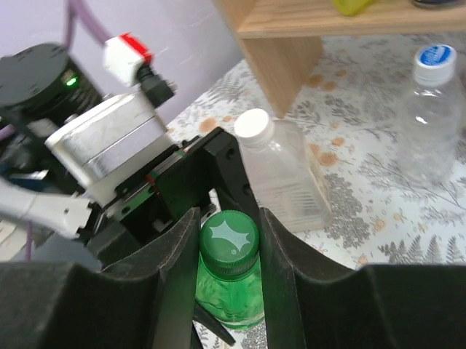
Q: Going from the bottom of the image toward the top, which do you get to later: the small green bottle at (228, 290) or the white cap at (435, 59)?
Options: the white cap | the small green bottle
A: the white cap
Q: If this photo were rotated 180 degrees, which would then sit nearer the bottom edge, the small green bottle at (228, 290) or the white cap at (435, 59)?
Options: the white cap | the small green bottle
A: the white cap
Q: A helper must lay a rope straight from the camera to one object. Which requires the shortest rope, the white cap at (435, 59) or the small green bottle at (228, 290)?
Options: the small green bottle | the white cap
A: the small green bottle
Q: Which direction, as seen by the camera, would carry the small green bottle at (228, 290) toward the white cap at (435, 59) rather than away from it: left or right?
Options: left | right
A: right
Q: Is 'go right' good advice for getting the gripper to the white cap at (435, 59), judging by the camera view?
Options: no | yes
A: yes
